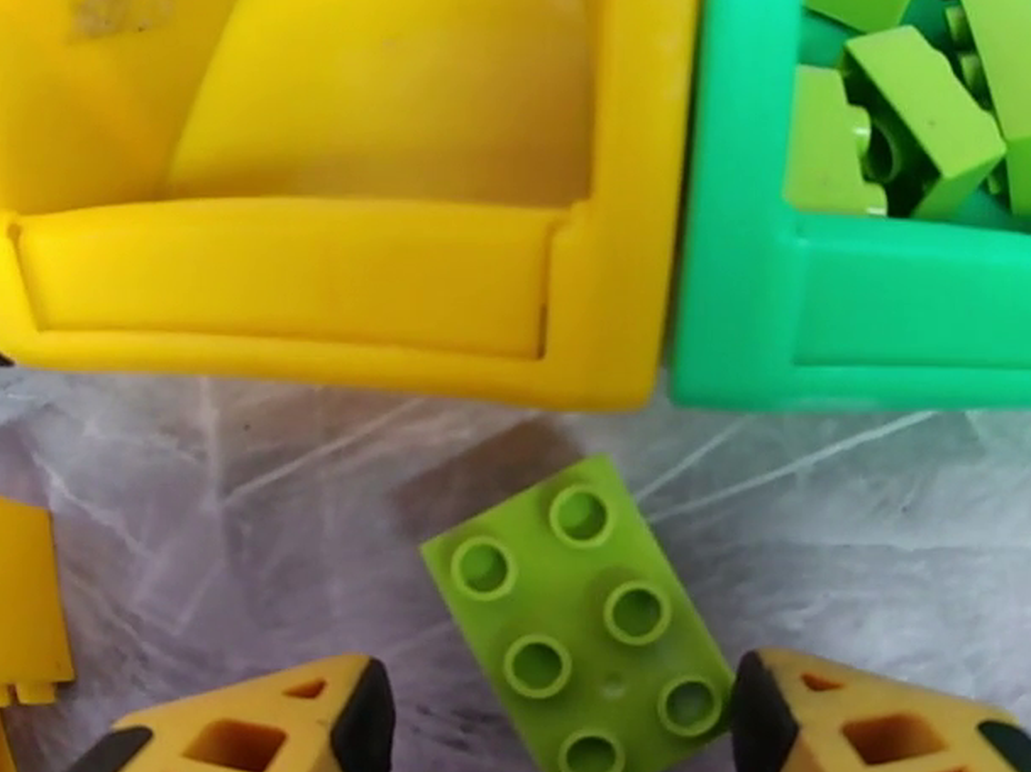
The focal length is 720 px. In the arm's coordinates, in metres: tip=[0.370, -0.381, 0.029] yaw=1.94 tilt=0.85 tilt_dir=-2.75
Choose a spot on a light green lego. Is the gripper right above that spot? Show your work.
Light green lego: at (586, 632)
Going straight down, the gripper lands at: (581, 680)
Offset right in the image ≈ 0.001 m
Offset up in the image ≈ 0.007 m
Image right, in the arm's axes = (cos(yaw), sin(yaw)) = (cos(1.94), sin(1.94)) = (-0.361, 0.933)
Image up, in the arm's axes = (-sin(yaw), cos(yaw)) = (-0.933, -0.361)
Move = offset right × image right + offset up × image up = 0.001 × (-0.361, 0.933) + 0.007 × (-0.933, -0.361) = (-0.007, -0.002) m
New position = tip + move = (0.370, -0.381) + (-0.007, -0.002) = (0.363, -0.383) m
Distance to move = √((-0.007)² + (-0.002)²) = 0.007 m
Lined up (within 0.02 m)? 0.007 < 0.02, so yes
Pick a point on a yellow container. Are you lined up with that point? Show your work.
Yellow container: at (315, 293)
Going straight down, the gripper lands at: (581, 680)
Offset right in the image ≈ -0.036 m
Offset up in the image ≈ 0.051 m
Image right, in the arm's axes = (cos(yaw), sin(yaw)) = (cos(1.94), sin(1.94)) = (-0.361, 0.933)
Image up, in the arm's axes = (-sin(yaw), cos(yaw)) = (-0.933, -0.361)
Move = offset right × image right + offset up × image up = -0.036 × (-0.361, 0.933) + 0.051 × (-0.933, -0.361) = (-0.035, -0.052) m
New position = tip + move = (0.370, -0.381) + (-0.035, -0.052) = (0.335, -0.433) m
Distance to move = √((-0.035)² + (-0.052)²) = 0.063 m
Lined up (within 0.02 m)? 0.063 ≥ 0.02, so no
